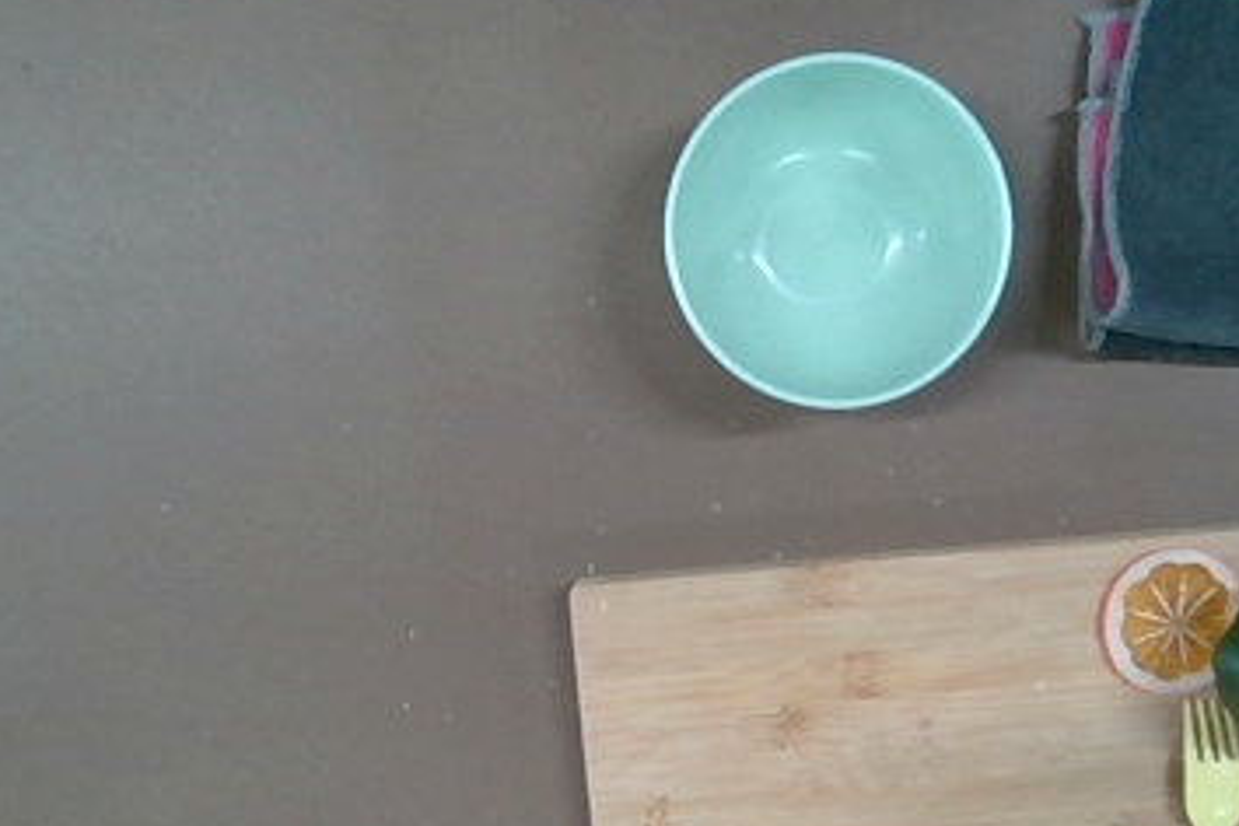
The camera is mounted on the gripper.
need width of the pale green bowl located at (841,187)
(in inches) Approximately 4.6 in.
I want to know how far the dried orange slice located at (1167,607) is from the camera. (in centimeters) Approximately 52.3 cm.
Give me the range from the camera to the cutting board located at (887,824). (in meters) Approximately 0.538 m.
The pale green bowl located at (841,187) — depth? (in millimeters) Approximately 499 mm.
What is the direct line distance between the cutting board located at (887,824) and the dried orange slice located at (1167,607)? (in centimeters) Approximately 13.8 cm.
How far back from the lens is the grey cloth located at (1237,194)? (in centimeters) Approximately 50.1 cm.
